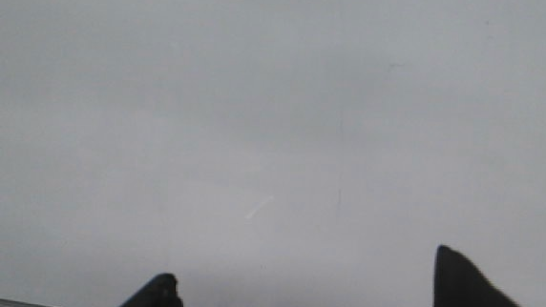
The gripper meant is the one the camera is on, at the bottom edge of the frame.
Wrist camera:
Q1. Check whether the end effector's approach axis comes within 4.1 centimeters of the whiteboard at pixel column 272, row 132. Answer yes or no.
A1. Yes.

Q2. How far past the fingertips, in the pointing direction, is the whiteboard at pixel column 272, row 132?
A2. Approximately 19.5 centimeters.

